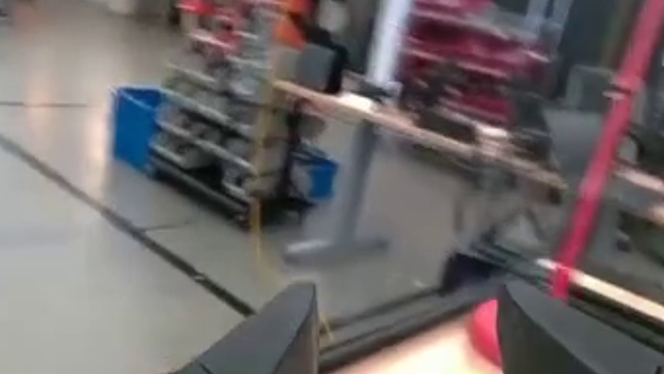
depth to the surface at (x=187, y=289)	2.511m.
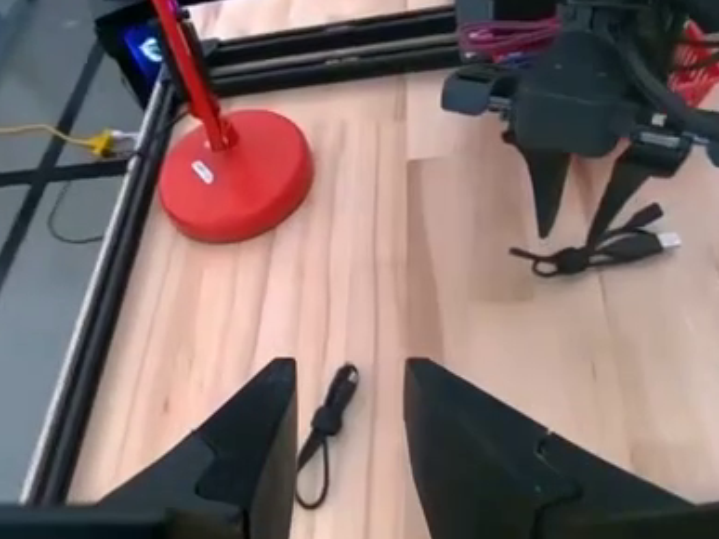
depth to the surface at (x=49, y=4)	2.613m.
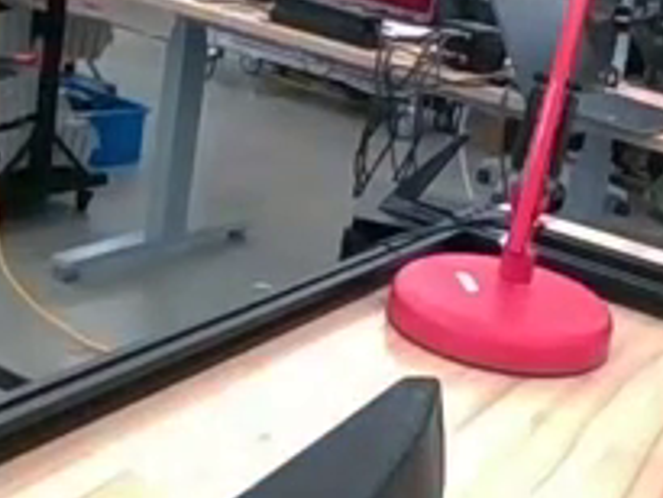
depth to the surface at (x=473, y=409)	0.569m.
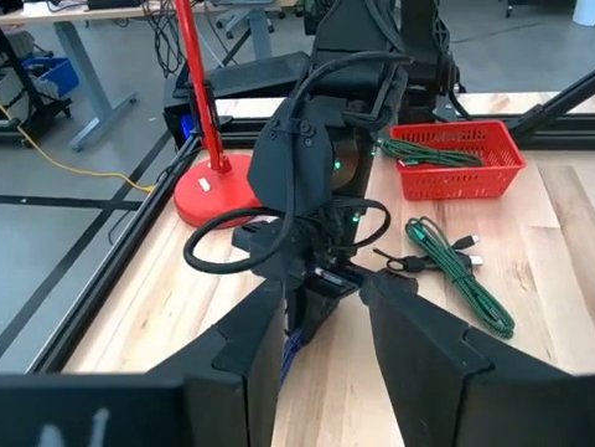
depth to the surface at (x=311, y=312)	0.380m.
